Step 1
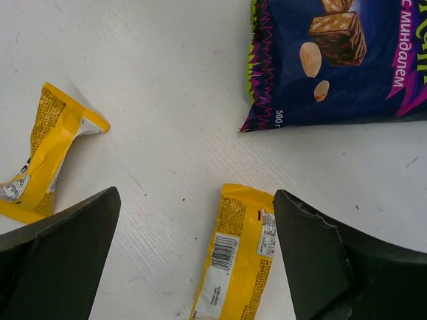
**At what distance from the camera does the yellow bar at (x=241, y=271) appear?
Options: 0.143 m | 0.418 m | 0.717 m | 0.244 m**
0.244 m

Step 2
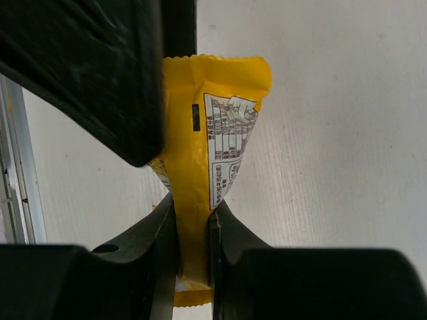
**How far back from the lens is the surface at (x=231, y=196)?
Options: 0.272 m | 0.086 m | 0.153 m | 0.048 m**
0.272 m

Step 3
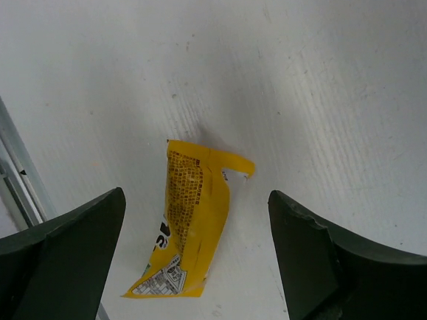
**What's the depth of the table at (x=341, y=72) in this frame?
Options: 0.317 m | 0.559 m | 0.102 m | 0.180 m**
0.180 m

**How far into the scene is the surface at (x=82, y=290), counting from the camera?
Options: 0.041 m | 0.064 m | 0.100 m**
0.100 m

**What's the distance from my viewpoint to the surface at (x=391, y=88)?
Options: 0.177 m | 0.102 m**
0.177 m

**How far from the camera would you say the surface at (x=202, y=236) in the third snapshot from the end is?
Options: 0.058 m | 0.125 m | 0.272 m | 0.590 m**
0.272 m

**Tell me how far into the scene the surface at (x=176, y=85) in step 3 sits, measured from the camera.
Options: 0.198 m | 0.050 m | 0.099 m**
0.198 m

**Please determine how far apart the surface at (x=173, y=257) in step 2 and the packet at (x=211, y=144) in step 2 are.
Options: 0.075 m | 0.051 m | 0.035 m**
0.051 m

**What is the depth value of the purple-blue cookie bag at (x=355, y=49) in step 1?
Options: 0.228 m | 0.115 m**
0.228 m

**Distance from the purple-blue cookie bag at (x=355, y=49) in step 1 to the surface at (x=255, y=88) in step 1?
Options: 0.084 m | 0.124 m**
0.084 m

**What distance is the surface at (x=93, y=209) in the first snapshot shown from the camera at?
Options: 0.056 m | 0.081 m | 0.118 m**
0.118 m

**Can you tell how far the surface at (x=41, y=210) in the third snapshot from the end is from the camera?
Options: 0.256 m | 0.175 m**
0.256 m

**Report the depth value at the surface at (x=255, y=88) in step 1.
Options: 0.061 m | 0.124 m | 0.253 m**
0.253 m

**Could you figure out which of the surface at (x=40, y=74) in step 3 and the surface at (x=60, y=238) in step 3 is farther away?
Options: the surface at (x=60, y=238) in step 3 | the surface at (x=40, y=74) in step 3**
the surface at (x=40, y=74) in step 3

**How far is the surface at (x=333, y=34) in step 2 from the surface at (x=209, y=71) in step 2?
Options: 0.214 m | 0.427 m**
0.214 m

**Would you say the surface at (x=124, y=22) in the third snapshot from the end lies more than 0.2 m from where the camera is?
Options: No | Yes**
Yes

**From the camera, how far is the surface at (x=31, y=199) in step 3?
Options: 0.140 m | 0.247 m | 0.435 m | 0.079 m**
0.247 m

